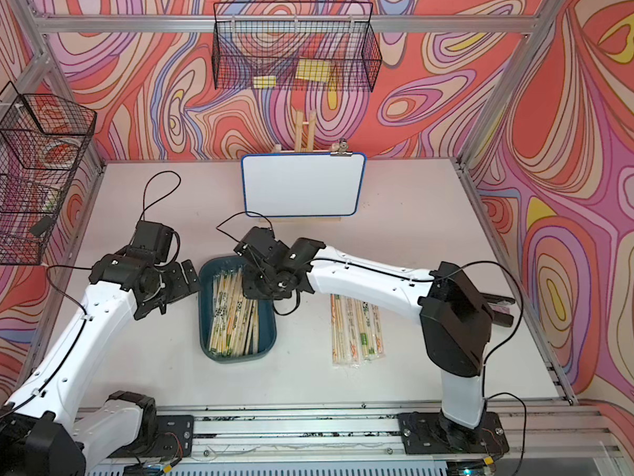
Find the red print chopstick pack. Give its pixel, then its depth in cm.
(379, 345), 86.1 cm
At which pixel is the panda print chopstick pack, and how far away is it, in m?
(370, 324), 0.893 m
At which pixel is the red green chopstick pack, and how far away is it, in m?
(339, 307), 0.916 m
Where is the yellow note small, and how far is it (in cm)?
(269, 82), 84.3 cm
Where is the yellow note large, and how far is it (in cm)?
(307, 69), 91.1 cm
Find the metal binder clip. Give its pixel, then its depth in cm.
(341, 148), 88.6 cm
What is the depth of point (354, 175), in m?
0.944
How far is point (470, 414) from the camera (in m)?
0.607
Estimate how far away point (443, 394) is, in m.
0.618
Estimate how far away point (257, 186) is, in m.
0.973
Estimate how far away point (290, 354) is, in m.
0.853
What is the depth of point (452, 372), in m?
0.509
